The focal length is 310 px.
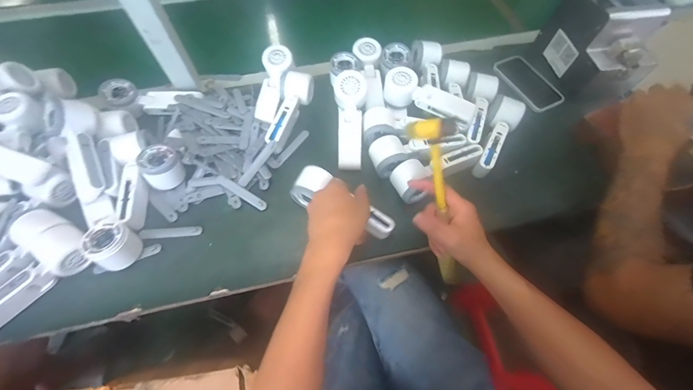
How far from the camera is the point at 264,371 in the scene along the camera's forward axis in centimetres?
31.4

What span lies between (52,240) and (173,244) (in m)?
0.150

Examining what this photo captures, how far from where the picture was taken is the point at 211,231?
488mm

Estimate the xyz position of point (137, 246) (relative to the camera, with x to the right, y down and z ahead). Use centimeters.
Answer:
(-31.1, 7.6, 46.2)

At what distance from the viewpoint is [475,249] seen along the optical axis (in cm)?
42.2

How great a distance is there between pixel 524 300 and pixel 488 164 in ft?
0.704

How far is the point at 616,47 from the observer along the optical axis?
56.8 centimetres

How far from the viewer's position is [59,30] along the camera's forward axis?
3.768 ft

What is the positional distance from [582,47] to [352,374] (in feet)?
2.349

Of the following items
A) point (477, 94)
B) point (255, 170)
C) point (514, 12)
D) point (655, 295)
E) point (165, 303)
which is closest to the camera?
point (655, 295)

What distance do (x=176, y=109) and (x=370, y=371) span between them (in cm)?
56.4

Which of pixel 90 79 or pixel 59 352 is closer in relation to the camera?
pixel 59 352

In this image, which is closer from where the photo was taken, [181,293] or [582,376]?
[582,376]

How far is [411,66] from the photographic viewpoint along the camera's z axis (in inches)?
24.90

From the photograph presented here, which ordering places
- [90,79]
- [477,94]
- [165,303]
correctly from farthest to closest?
[90,79] > [477,94] > [165,303]

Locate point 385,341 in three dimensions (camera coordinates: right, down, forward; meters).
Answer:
(0.066, 0.247, 0.524)

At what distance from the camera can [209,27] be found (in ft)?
2.698

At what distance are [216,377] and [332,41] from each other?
3.961 ft

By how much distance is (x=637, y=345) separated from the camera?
0.460 meters

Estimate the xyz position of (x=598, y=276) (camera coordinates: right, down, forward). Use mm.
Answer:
(334, 108, 411)

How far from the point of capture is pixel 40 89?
1.821 ft

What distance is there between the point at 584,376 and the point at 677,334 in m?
0.109

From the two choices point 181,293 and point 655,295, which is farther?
point 181,293
